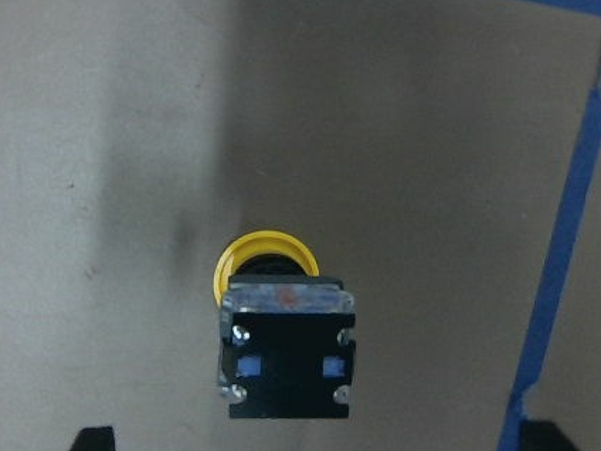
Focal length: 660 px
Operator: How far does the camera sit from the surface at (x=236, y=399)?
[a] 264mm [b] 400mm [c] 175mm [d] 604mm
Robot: [c]
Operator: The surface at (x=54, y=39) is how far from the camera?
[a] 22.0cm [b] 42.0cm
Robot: [a]
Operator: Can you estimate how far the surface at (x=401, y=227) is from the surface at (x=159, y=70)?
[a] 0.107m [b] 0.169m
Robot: [a]
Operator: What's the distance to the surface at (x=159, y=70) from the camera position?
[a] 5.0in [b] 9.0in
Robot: [b]
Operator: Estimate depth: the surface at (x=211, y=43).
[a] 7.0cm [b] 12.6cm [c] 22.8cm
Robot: [c]
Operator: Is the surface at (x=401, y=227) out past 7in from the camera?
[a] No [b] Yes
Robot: [b]
